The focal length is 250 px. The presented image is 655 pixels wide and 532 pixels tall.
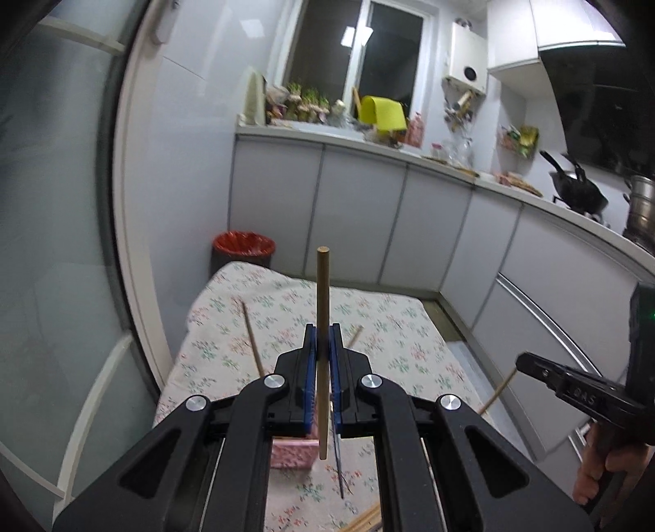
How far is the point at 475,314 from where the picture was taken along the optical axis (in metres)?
1.024

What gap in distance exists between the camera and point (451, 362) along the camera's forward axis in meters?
0.516

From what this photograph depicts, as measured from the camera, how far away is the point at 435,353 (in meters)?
0.541

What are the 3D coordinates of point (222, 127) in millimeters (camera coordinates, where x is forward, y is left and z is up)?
(771, 373, 530)

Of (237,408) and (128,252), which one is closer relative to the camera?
(237,408)

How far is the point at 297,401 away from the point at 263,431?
1.7 cm

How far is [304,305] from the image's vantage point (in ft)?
2.076

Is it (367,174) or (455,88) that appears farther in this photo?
(455,88)

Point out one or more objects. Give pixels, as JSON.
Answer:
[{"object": "window", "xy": [360, 57]}, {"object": "wooden chopstick", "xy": [322, 311]}]

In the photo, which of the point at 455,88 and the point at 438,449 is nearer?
the point at 438,449

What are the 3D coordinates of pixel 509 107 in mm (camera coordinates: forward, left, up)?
(1061, -1240, 1089)

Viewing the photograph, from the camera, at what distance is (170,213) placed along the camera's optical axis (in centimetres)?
55.9

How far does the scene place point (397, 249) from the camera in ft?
4.065

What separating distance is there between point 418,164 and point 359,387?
1187 millimetres

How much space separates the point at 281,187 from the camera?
1.069 meters

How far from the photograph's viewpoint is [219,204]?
37.82 inches

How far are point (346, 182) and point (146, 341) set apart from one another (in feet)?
3.258

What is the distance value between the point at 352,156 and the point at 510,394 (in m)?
1.206
